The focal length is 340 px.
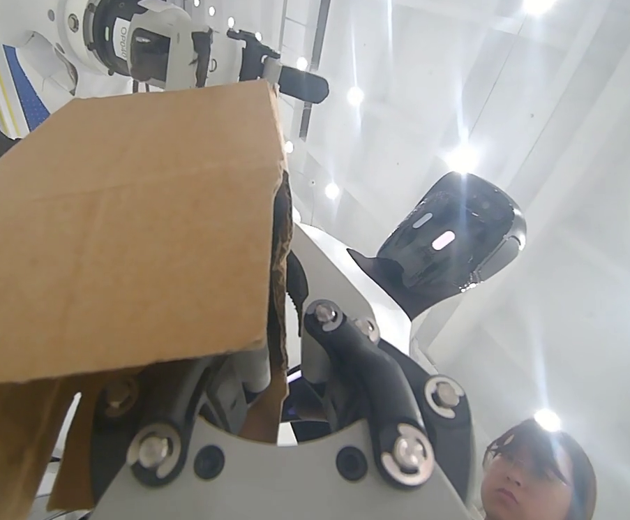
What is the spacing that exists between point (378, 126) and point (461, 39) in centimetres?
148.1

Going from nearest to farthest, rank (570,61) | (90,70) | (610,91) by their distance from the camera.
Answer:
1. (90,70)
2. (610,91)
3. (570,61)

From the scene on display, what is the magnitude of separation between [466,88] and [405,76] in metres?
0.812

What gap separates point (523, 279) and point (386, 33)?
358.7cm

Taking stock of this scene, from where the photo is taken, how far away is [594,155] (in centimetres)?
312.5

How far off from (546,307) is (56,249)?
4.537 metres

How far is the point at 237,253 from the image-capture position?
0.197ft

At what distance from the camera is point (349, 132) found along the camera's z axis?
5.245 metres

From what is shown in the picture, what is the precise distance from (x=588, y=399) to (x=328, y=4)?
5893 mm

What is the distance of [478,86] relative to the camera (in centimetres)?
392.9

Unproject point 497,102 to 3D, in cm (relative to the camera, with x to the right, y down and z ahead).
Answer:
(216.3, -184.4, 389.5)

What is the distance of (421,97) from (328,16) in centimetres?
203.6

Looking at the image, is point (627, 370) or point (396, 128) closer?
point (627, 370)

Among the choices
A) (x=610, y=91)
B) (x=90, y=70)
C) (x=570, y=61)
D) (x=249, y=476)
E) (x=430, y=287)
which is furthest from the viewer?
(x=570, y=61)

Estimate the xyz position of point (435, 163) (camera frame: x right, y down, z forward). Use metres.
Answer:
(1.628, -1.296, 4.528)

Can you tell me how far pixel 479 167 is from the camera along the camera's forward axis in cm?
426.0

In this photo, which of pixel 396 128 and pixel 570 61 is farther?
pixel 396 128

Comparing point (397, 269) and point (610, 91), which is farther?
point (610, 91)

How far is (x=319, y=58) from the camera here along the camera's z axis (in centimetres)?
515.9

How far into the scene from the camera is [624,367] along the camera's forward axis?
121.12 inches

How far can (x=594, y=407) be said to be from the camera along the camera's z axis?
329.7 cm

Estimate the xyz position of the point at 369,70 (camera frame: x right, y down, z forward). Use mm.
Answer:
(806, -2755, 4670)

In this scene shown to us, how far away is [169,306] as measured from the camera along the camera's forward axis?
0.178ft
